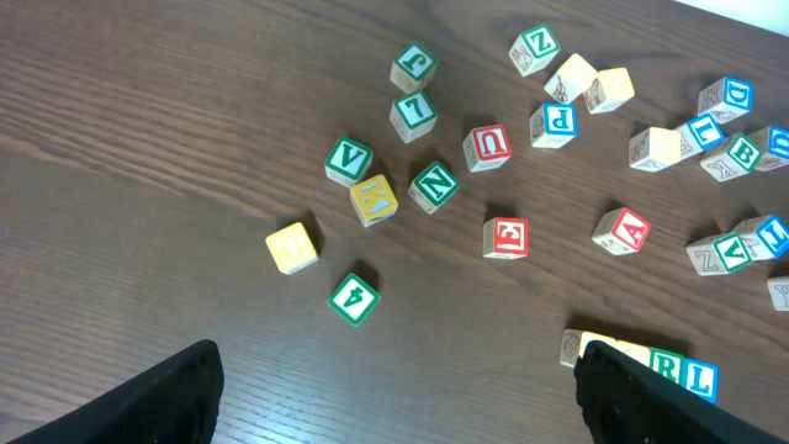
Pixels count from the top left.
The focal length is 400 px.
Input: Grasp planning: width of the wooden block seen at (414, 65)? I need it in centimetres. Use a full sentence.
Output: Edge to edge, the wooden block seen at (414, 65) spans 3.4 cm.
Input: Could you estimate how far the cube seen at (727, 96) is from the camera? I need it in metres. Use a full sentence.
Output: The camera is separated from the cube seen at (727, 96) by 0.381 m.
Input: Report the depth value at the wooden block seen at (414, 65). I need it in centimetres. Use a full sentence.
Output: The wooden block seen at (414, 65) is at a depth of 34.9 cm.
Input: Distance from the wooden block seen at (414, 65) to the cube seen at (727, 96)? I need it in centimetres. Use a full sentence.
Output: The real-world distance between the cube seen at (727, 96) and the wooden block seen at (414, 65) is approximately 30.5 cm.
